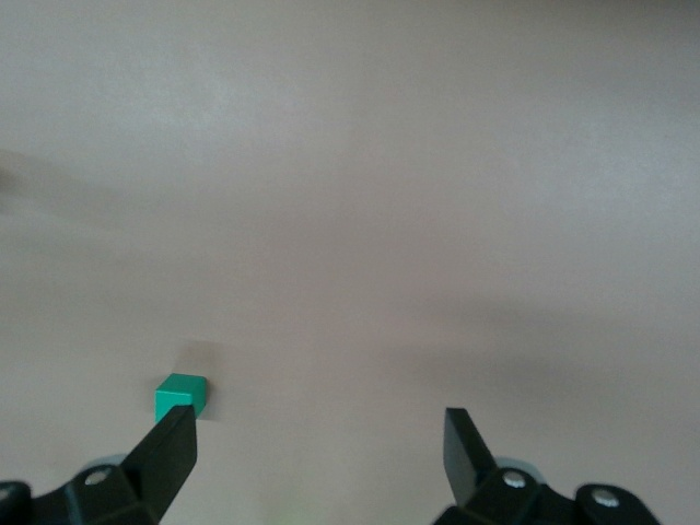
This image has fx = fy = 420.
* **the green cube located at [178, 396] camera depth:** 54.6 cm
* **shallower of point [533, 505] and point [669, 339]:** Point [533, 505]
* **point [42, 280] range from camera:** 56.9 cm
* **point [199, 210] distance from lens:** 54.8 cm
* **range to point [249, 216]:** 54.8 cm
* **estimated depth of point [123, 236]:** 55.6 cm
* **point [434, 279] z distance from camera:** 56.1 cm
